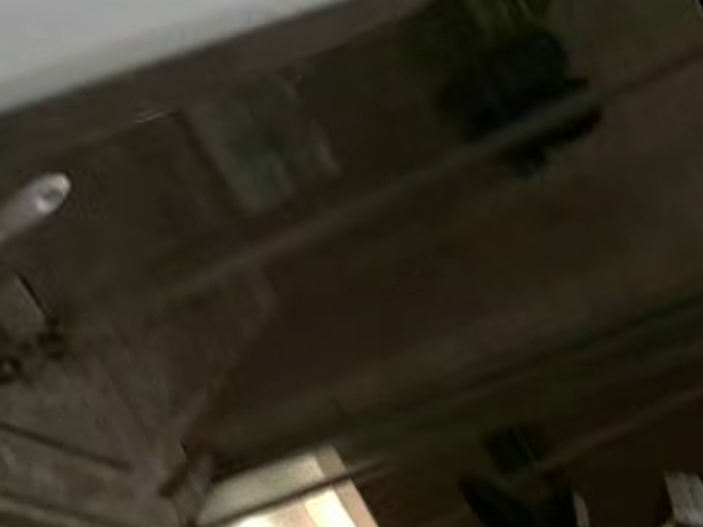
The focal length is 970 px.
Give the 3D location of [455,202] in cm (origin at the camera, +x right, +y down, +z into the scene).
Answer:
(18.8, -11.6, 182.7)

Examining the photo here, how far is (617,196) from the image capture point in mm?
1805

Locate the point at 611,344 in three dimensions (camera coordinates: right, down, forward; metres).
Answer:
(0.331, 0.102, 1.299)

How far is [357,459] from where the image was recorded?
55.39 inches

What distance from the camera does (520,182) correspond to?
1.831 m

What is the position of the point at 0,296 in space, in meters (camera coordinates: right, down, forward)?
(-0.299, 0.028, 0.798)

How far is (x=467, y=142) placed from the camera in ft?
5.933

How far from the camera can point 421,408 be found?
1388mm

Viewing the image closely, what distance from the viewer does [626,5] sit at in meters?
1.693

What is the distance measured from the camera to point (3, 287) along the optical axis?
31.30 inches

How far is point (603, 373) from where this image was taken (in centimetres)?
131.9

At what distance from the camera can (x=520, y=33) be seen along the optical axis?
5.646 feet
